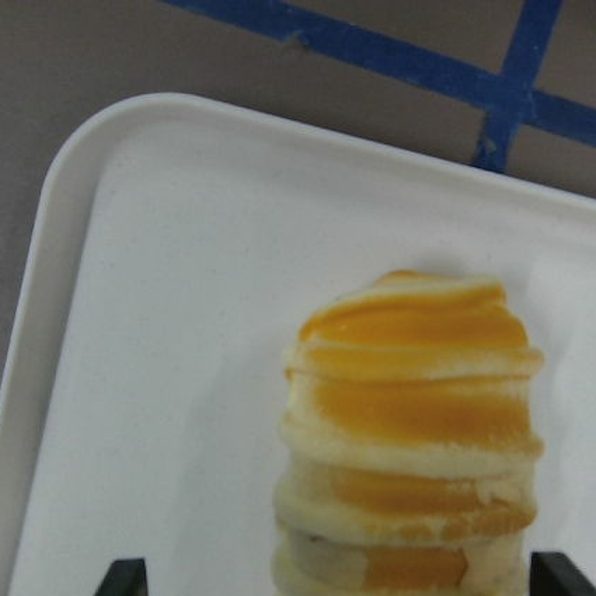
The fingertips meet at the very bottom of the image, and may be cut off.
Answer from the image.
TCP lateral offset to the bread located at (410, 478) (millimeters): 16 to the right
